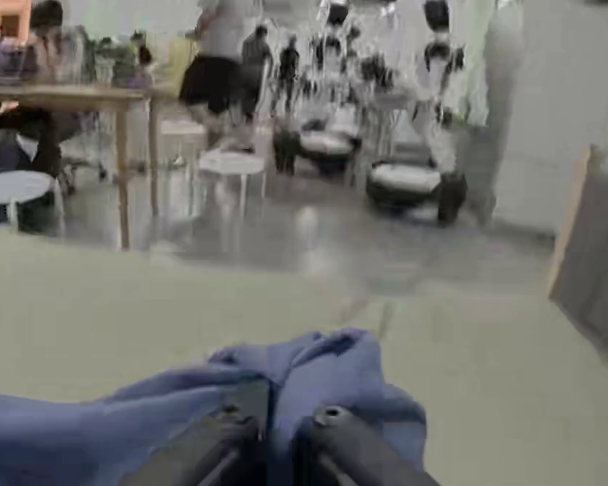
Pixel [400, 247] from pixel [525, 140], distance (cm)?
116.8
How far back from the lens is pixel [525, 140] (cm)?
256.7
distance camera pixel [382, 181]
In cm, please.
283.3
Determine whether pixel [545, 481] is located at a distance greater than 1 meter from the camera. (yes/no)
no
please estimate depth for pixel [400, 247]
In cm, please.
262.2
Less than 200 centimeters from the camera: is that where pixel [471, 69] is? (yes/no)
no
